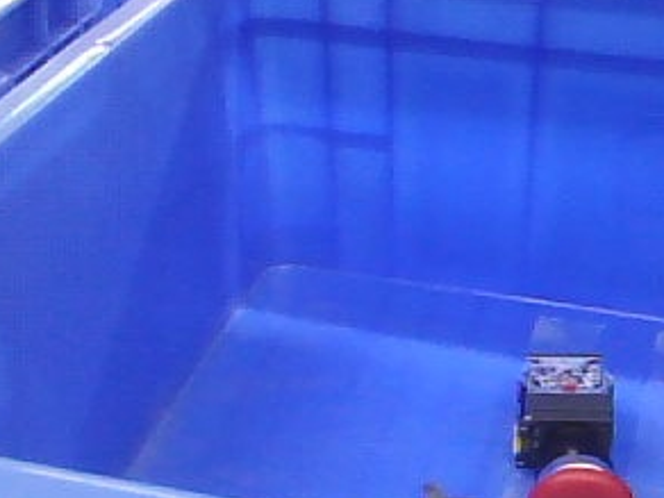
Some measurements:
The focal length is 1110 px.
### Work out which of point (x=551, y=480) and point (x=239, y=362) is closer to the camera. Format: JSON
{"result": "point (x=551, y=480)"}

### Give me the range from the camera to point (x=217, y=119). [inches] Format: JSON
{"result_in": 18.3}

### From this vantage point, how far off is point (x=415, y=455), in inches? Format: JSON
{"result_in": 16.7}

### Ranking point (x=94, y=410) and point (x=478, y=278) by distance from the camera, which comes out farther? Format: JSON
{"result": "point (x=478, y=278)"}

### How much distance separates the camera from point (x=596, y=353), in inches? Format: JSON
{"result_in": 18.3}

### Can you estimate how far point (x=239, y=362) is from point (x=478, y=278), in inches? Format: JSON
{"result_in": 4.5}

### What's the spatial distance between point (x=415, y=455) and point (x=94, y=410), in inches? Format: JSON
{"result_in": 4.7}

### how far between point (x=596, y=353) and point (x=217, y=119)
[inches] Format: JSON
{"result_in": 7.3}

